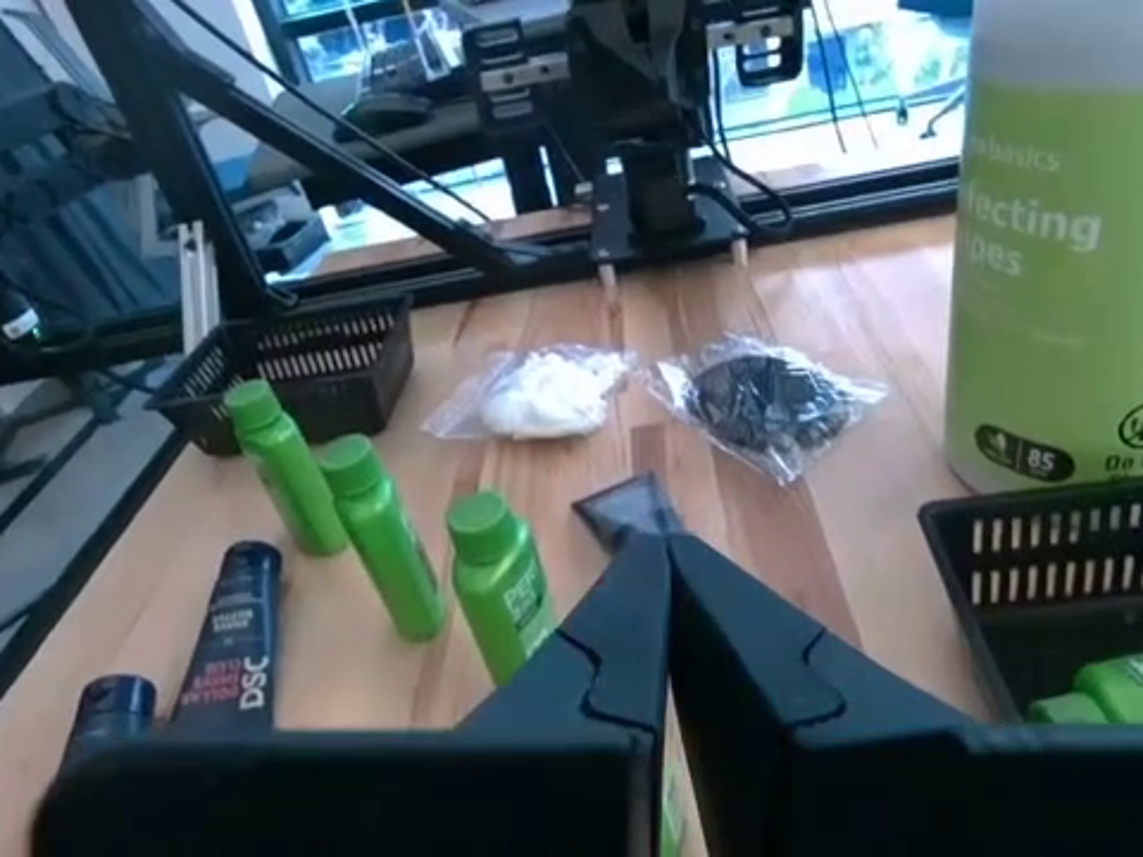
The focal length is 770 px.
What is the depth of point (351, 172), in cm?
58.9
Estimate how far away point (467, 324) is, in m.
0.604
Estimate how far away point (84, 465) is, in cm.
226.4
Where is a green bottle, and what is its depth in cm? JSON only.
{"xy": [372, 510], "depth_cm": 31.2}
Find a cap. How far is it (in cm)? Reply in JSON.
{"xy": [482, 522], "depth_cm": 26.0}
